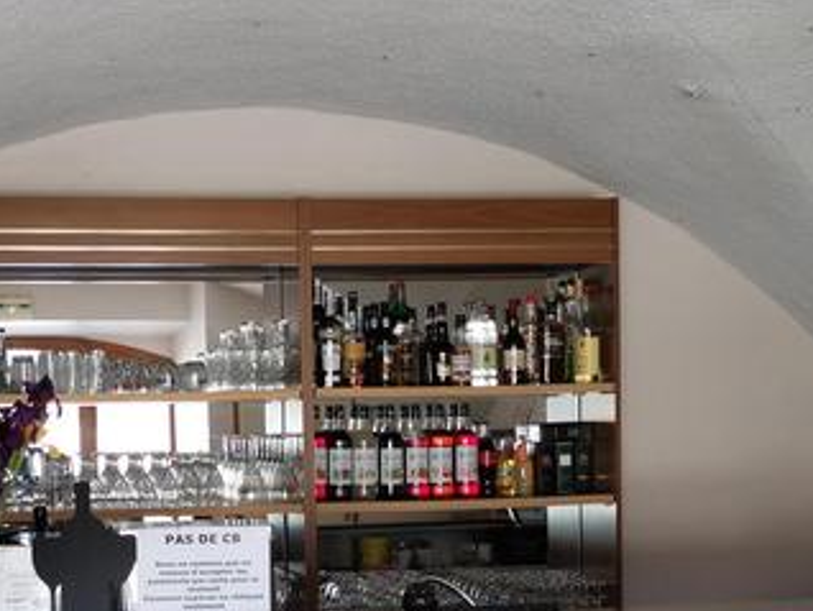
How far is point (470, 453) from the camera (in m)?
5.285
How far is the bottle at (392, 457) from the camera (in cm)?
508.0
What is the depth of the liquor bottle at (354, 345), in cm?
523.2
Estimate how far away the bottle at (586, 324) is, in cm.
511.1
